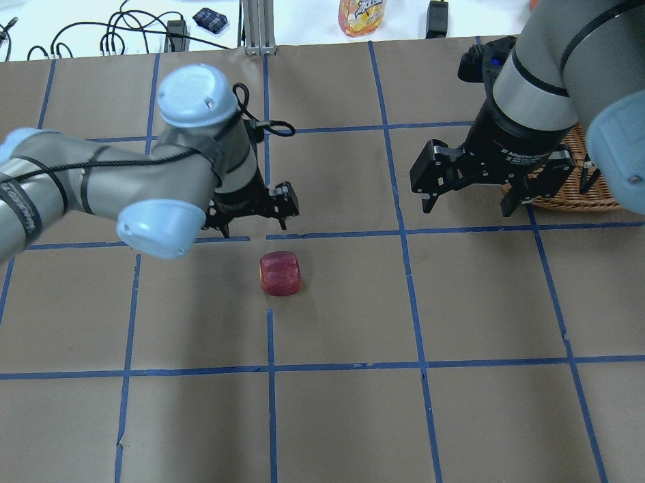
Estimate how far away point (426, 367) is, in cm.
77.2
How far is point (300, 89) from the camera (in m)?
1.029
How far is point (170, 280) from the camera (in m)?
0.861
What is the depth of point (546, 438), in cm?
72.2
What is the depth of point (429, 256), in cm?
85.2
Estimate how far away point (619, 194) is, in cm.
27.3
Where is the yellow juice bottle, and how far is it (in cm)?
(356, 18), 113.9 cm
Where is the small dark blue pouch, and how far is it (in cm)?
(214, 22), 120.4 cm
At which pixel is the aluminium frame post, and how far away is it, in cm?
(257, 16), 97.2 cm
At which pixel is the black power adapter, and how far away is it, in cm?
(437, 12), 118.2 cm
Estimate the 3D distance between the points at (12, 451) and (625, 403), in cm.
96.0
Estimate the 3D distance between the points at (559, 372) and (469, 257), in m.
0.226
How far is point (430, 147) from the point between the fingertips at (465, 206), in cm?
11.8
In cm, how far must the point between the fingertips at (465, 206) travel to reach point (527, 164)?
13.4
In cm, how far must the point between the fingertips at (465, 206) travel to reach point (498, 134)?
15.9
